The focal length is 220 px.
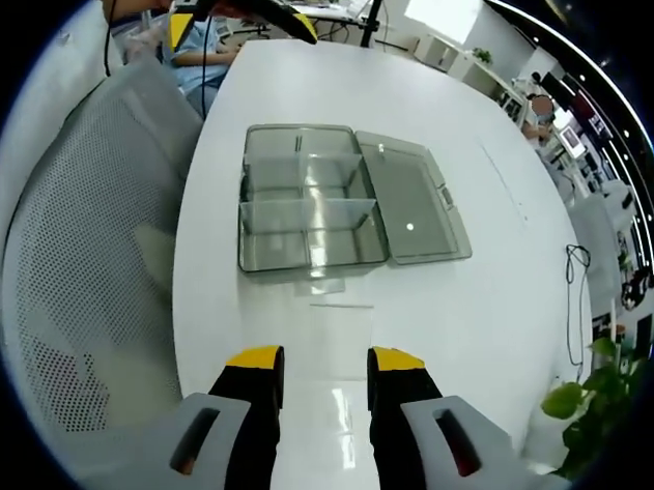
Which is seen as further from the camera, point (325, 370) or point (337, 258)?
point (337, 258)

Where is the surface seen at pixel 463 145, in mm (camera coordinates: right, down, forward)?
(284, -209, 357)

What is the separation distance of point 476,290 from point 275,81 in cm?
48.1

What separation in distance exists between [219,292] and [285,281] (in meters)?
0.062

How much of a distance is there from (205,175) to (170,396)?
0.237 meters

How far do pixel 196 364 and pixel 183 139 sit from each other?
0.281m

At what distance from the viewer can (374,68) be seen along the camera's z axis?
438 mm

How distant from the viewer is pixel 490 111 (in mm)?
571

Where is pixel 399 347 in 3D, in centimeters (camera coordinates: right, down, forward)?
(7.0, 9.8, 18.6)

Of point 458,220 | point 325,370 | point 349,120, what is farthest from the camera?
point 349,120

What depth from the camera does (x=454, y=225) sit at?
0.733 feet

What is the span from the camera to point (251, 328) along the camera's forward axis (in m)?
0.170

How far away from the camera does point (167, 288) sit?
0.568 ft

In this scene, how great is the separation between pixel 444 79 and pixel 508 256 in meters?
0.741

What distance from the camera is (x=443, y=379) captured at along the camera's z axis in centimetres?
17.8

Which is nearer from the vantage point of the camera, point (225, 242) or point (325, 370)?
point (325, 370)

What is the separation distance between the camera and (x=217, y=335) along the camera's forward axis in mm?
161

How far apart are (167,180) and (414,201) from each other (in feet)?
0.986

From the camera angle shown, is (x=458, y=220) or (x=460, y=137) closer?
(x=458, y=220)

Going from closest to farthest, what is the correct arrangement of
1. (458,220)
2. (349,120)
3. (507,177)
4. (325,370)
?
(325,370) < (458,220) < (349,120) < (507,177)

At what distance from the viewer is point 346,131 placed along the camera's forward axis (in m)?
0.223

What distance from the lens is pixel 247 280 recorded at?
18.6 cm

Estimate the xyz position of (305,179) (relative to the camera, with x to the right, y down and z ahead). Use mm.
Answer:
(-23, -70, 226)
